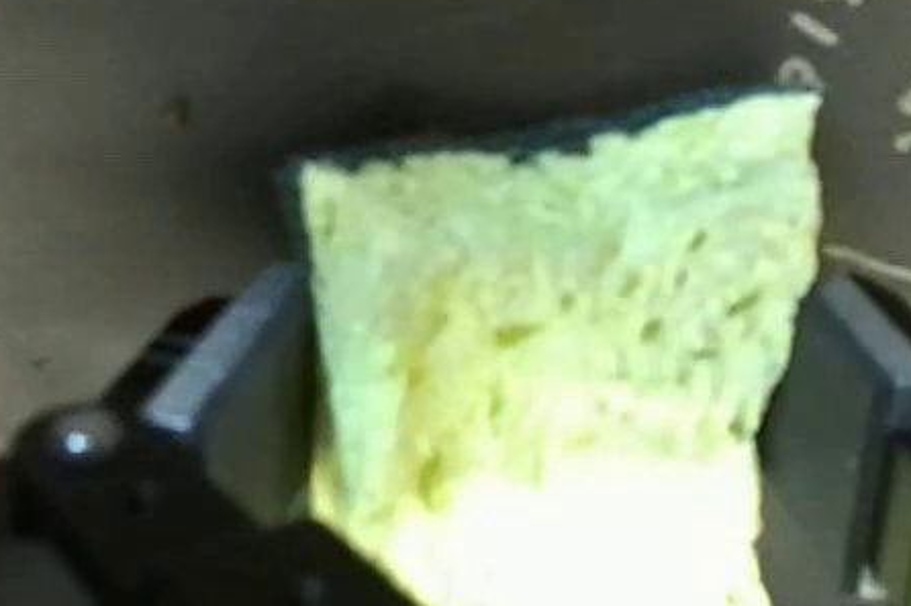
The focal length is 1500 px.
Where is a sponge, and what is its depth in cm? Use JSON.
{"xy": [562, 364], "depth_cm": 14.8}
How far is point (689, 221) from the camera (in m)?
0.146
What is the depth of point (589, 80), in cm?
15.4
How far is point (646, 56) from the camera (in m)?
0.153
